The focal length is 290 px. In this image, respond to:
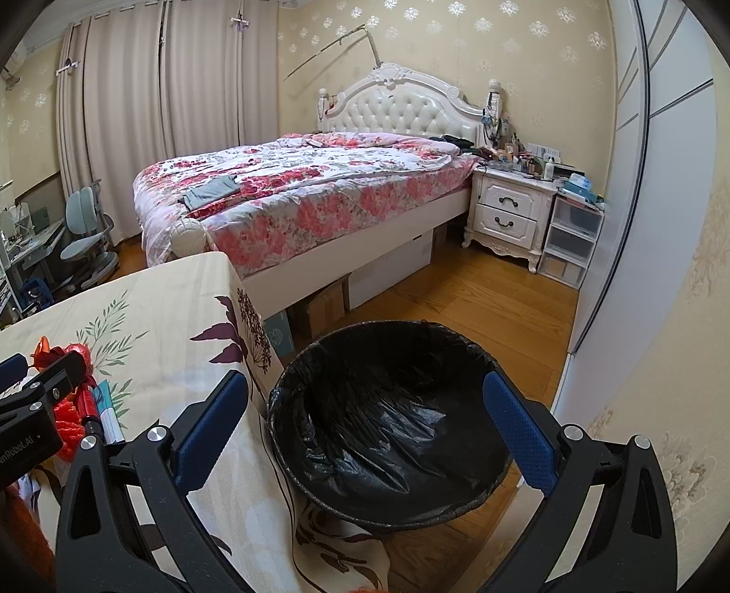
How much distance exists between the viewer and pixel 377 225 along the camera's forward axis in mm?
1133

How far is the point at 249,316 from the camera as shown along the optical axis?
0.449 metres

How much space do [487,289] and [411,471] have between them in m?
1.326

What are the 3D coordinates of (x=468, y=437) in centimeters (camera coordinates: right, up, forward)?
(12.7, -17.3, 30.6)

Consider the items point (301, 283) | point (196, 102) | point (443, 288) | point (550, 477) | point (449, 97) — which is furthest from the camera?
point (196, 102)

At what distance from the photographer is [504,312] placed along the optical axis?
129.1 cm

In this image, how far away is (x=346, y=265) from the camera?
1099 millimetres

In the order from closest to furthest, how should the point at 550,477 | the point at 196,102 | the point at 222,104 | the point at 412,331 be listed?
the point at 550,477 → the point at 412,331 → the point at 196,102 → the point at 222,104

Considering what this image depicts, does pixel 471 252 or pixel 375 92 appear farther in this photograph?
pixel 375 92

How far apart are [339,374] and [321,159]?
105.1cm

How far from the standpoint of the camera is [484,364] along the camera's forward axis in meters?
0.332

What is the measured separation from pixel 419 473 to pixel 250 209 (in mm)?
721

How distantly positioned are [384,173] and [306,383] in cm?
96.4

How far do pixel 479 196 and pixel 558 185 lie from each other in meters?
0.523

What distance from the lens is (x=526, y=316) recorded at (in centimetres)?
126.2

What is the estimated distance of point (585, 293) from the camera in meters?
1.159

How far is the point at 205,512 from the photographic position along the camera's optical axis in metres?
0.130

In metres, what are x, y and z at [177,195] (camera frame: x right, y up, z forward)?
(-0.612, 0.326, 0.744)

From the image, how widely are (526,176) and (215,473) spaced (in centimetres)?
189.2

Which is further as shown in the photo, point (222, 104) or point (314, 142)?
point (222, 104)

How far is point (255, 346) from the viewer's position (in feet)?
1.474

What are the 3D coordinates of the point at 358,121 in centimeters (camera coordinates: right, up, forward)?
(-6.3, 163.2, 232.7)

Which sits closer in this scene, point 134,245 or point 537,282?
point 537,282
